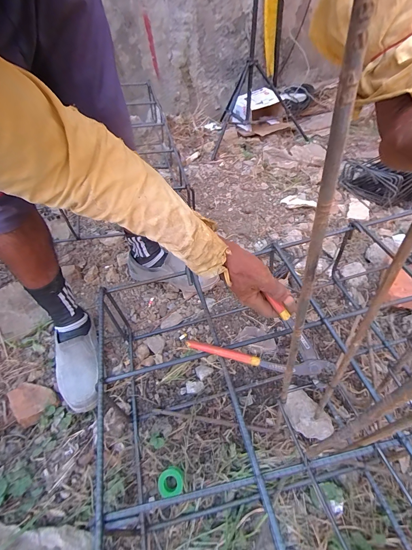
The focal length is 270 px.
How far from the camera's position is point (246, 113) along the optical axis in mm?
1452

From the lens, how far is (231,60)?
162.9 centimetres

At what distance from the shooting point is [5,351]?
0.69m

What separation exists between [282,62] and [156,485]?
2237 mm

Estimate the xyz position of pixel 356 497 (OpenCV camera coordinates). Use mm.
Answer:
(254, 377, 454)

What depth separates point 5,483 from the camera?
47.2cm

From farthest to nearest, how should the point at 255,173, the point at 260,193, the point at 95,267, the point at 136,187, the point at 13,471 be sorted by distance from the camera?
the point at 255,173, the point at 260,193, the point at 95,267, the point at 13,471, the point at 136,187

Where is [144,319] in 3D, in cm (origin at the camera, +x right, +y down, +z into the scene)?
(-16.8, 12.2, 72.5)

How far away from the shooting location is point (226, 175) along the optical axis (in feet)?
3.91

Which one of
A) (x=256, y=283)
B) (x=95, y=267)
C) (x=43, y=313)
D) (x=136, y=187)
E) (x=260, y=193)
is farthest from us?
(x=260, y=193)

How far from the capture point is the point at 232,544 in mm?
420

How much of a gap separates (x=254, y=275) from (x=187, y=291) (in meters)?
0.40

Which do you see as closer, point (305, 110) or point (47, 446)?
point (47, 446)

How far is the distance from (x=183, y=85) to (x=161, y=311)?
4.962ft

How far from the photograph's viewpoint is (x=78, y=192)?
0.30 m

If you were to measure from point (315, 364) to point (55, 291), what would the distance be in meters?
0.52

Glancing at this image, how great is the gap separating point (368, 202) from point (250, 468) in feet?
3.22

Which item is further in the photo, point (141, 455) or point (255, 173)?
point (255, 173)

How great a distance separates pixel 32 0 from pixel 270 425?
77.7cm

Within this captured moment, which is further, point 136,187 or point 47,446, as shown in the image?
point 47,446

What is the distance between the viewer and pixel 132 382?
23.88 inches

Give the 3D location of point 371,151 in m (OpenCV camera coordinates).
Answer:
(0.826, -0.613, 1.353)

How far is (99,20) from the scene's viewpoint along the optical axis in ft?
1.35
